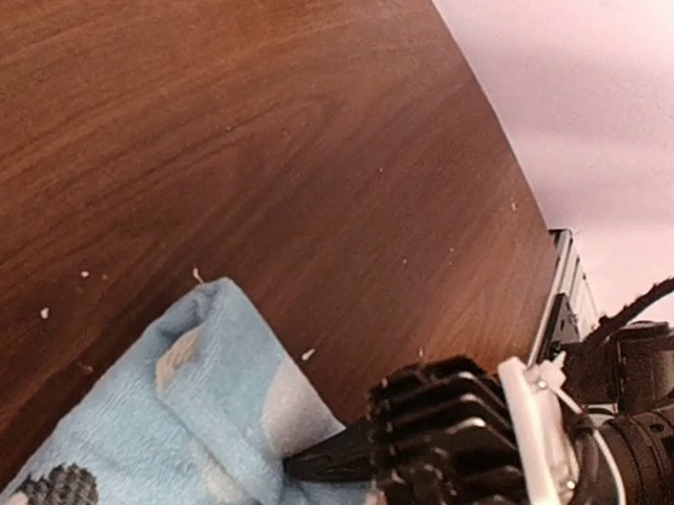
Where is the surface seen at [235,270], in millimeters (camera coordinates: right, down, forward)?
(-45, 8, 209)

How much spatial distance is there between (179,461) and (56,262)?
0.09 metres

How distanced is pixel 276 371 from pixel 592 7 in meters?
0.48

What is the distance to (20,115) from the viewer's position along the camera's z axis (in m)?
0.15

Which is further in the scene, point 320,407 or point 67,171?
point 320,407

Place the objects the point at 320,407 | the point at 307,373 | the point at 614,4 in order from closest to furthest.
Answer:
1. the point at 320,407
2. the point at 307,373
3. the point at 614,4

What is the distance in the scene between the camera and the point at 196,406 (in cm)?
14.8

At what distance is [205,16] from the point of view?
0.750 feet

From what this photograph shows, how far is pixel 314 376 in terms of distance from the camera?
22.8 centimetres

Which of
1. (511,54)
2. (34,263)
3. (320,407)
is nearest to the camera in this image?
(34,263)

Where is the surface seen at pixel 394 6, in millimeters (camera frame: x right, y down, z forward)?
(52, -214, 379)

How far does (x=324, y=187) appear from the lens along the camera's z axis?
0.862ft

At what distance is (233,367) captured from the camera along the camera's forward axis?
16.1 cm

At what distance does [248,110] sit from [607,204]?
1.593 ft

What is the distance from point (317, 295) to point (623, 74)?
433 mm

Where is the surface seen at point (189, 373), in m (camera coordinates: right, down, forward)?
(-0.048, 0.039, 0.146)

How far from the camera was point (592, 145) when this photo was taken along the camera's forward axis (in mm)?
499

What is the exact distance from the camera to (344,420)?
23.5cm

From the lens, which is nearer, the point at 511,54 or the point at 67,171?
the point at 67,171

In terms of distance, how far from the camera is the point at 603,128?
48.1cm

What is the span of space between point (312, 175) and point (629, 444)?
0.20 m

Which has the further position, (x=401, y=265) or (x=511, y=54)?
(x=511, y=54)

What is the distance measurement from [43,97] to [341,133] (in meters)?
0.17
